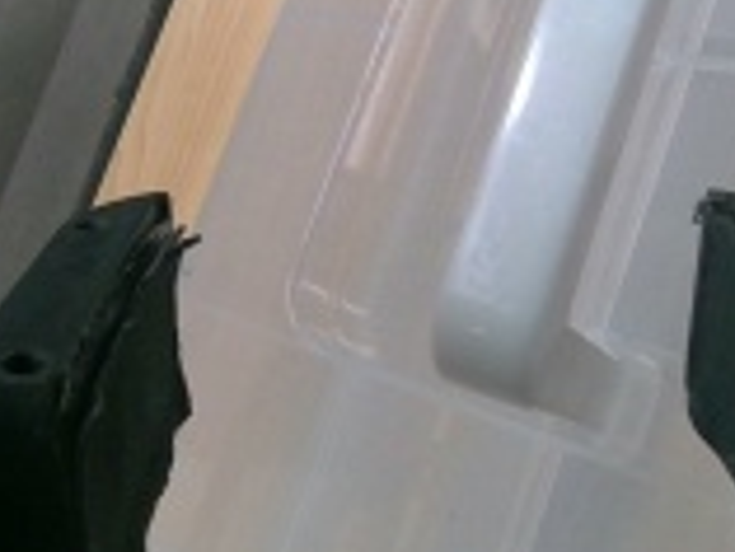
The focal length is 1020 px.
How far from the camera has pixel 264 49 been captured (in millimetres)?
478

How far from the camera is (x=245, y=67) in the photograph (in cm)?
48.1

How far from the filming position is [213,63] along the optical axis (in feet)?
1.63

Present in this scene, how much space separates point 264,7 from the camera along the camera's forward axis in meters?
0.49

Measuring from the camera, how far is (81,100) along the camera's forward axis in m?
1.55

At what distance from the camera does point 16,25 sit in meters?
1.72

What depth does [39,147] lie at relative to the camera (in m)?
1.58

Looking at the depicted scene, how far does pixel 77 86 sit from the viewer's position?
1.57m

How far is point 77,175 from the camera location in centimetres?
150.8
